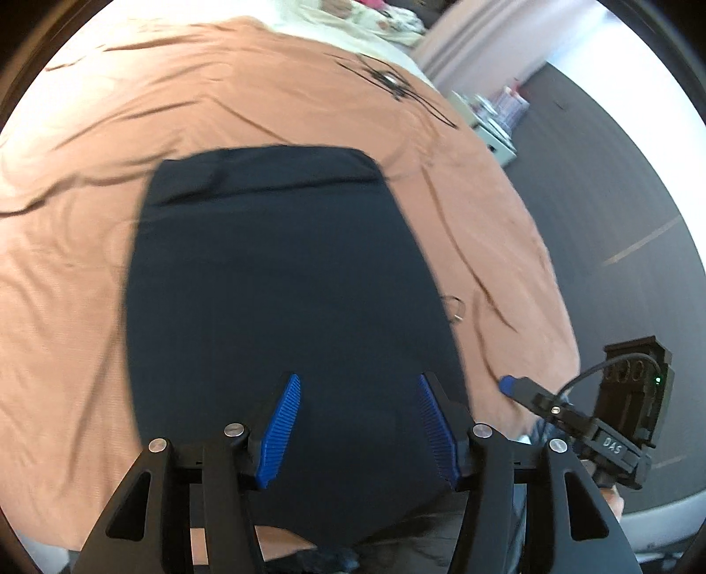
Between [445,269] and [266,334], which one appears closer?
[266,334]

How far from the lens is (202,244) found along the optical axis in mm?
169

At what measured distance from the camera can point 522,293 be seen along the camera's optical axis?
422 mm

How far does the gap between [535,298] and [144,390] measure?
23.24 inches

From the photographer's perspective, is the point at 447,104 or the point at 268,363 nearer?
the point at 268,363

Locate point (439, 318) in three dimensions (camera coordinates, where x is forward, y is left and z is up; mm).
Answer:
(229, -75, -10)

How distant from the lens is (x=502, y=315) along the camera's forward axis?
1.179 feet

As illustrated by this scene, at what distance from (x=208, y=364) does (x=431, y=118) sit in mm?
658

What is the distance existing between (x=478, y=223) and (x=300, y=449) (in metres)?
0.444

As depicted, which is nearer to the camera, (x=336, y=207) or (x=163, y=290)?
(x=163, y=290)

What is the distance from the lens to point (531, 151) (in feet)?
3.904

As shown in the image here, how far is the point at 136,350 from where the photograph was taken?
0.135m

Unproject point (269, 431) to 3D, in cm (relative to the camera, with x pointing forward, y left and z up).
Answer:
(7.5, 2.6, -3.8)

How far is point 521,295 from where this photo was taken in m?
0.417

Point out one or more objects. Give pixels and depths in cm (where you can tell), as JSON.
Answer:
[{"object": "small white shelf", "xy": [494, 133], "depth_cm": 115.8}, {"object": "brown blanket", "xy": [75, 265]}]

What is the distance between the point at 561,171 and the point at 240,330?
1.705 meters

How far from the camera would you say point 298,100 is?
1.058 feet

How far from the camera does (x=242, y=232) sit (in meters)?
0.183
